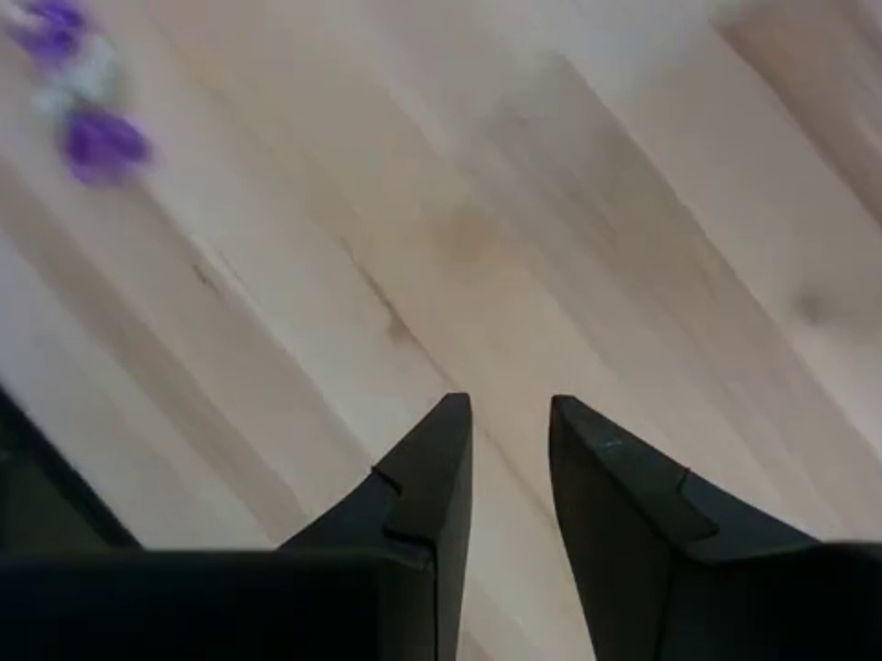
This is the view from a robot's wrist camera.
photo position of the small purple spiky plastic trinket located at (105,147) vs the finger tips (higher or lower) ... Higher.
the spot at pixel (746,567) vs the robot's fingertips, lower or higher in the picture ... Lower.
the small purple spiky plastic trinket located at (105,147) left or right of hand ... Left.
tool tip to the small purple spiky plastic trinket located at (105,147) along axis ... 11.6 cm.
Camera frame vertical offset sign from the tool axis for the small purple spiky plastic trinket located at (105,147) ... Up.
